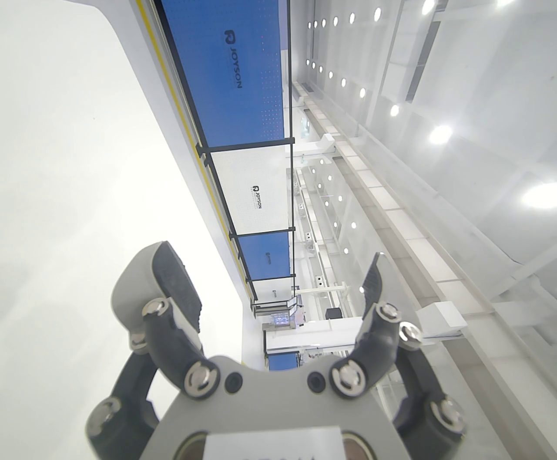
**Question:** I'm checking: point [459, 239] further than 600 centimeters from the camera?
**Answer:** No

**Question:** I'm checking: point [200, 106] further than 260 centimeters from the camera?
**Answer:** No

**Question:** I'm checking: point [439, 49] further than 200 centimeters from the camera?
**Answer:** Yes

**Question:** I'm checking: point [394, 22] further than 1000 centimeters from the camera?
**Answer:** No

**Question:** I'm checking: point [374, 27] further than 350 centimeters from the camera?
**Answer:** Yes

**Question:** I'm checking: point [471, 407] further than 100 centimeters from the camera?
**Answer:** Yes

